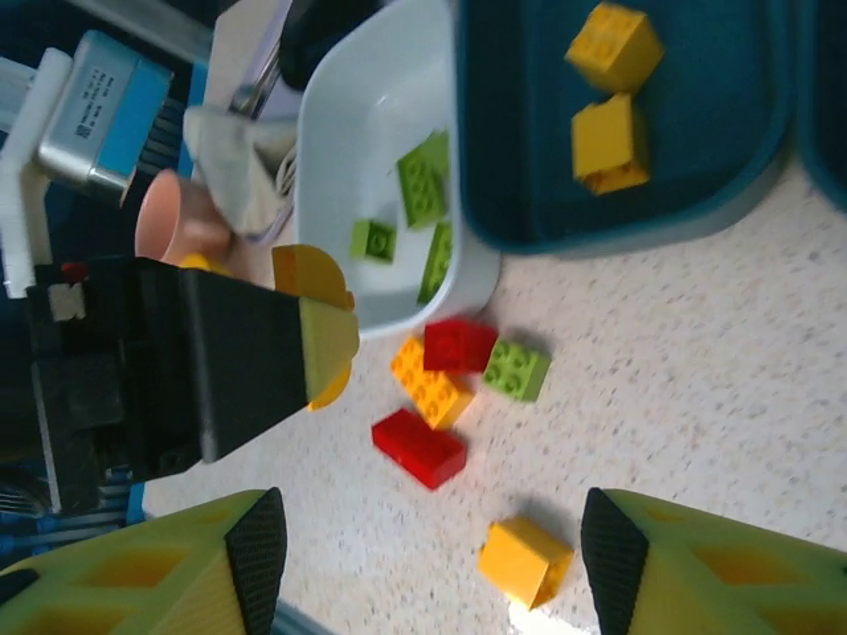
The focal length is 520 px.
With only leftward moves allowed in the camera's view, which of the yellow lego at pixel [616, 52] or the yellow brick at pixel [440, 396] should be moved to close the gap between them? The yellow lego.
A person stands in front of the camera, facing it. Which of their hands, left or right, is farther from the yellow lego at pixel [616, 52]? Right.
